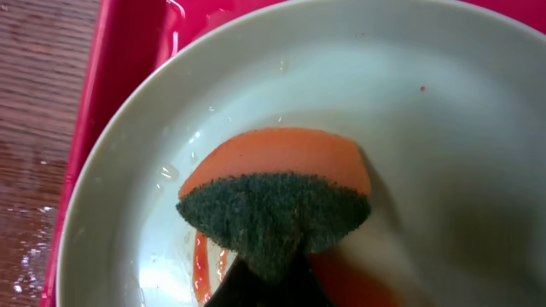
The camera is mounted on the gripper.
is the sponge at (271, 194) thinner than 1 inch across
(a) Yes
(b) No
b
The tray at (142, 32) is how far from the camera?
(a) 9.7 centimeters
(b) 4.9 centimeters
a
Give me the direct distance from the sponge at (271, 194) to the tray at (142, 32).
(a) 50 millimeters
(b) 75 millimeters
b
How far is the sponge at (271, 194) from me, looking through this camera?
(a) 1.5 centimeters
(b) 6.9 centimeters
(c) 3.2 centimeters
b
